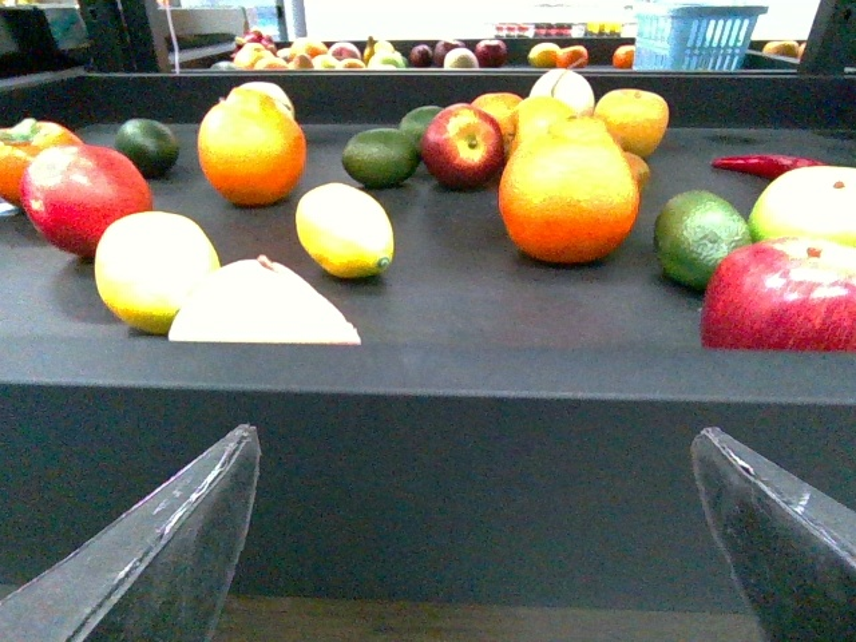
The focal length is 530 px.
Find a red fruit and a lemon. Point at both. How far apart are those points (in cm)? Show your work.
Red fruit: at (75, 199), depth: about 36.1 cm
Lemon: at (345, 228), depth: about 34.2 cm
Difference across the image: about 19.0 cm
Depth difference = 36.1 - 34.2 = 1.9 cm
Distance = sqrt(difference across the image^2 + depth difference^2) = sqrt(19.0^2 + 1.9^2) = 19.1 cm
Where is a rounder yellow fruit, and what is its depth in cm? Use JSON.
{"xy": [155, 268], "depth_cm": 28.3}
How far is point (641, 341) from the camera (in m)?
0.292
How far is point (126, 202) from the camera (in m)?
0.380
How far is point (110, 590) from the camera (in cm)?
6.1
